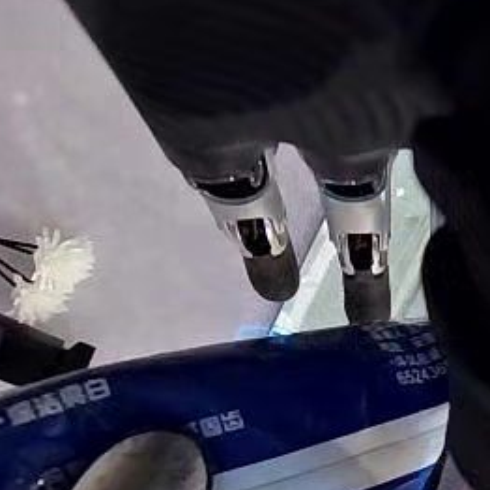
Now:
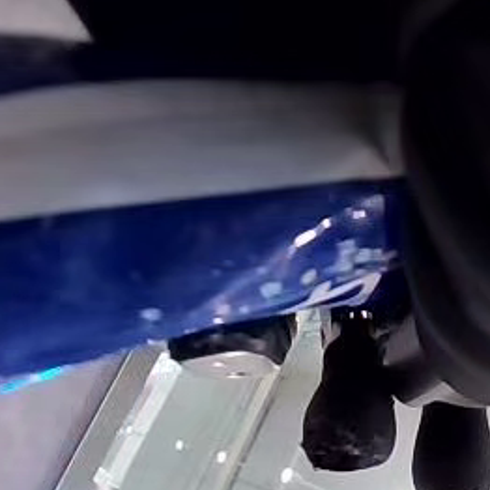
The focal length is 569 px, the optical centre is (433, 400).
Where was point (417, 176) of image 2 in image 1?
moved
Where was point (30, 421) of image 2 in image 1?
hidden
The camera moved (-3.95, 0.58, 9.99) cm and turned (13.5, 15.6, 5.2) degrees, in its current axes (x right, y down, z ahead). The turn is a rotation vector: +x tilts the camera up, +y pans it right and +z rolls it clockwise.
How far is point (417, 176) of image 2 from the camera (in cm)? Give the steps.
In image 1: it moved, so can't triangulate
Depth: about 6.9 cm
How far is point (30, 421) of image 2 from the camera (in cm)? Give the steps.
In image 1: hidden, so can't triangulate
Depth: about 37.3 cm
